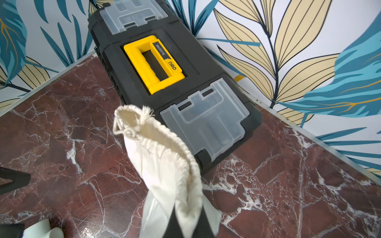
camera depth of the toolbox @ (185, 61): 10 in
sensor-to-yellow handle @ (142, 60) distance: 10 in
the spot at pixel (217, 31) observed depth: 16 in
more distant of the spot at pixel (133, 80) / the spot at pixel (178, 49): the spot at pixel (178, 49)
proximity winner the spot at pixel (68, 10) vs the spot at pixel (158, 46): the spot at pixel (158, 46)
distance from camera to the spot at pixel (174, 86): 9 in
Euclidean distance the spot at pixel (174, 86) to the toolbox @ (185, 61): 2 in
sensor-to-spot at pixel (32, 199) distance: 12 in
